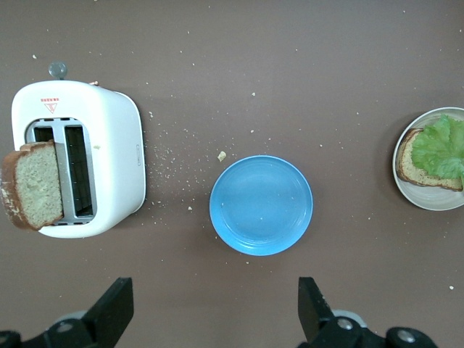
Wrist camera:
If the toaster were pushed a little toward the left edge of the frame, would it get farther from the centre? yes
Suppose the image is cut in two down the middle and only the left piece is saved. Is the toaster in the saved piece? yes
